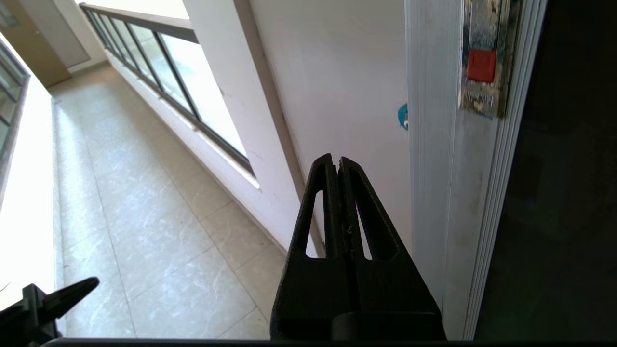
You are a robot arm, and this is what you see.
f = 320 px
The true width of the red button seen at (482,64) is 13 millimetres.
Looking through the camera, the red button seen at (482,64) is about 152 millimetres away.
